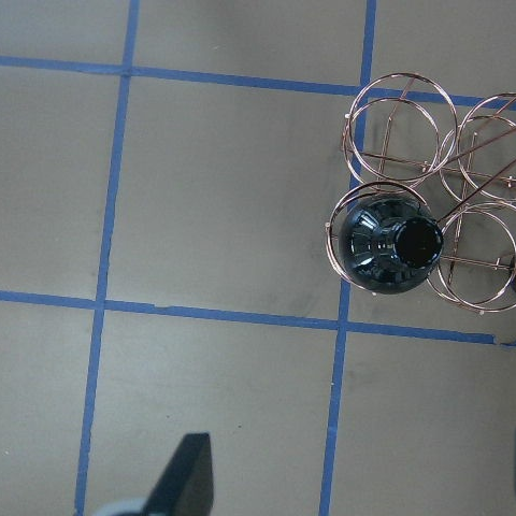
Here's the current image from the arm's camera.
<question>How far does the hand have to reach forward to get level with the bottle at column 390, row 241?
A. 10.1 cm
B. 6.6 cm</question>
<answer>A.</answer>
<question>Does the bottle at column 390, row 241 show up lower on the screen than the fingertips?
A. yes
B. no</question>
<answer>B.</answer>
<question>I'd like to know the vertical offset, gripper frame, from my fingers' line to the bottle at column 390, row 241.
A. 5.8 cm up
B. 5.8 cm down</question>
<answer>A.</answer>
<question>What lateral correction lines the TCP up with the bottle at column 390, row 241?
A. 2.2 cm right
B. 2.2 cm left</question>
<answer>A.</answer>
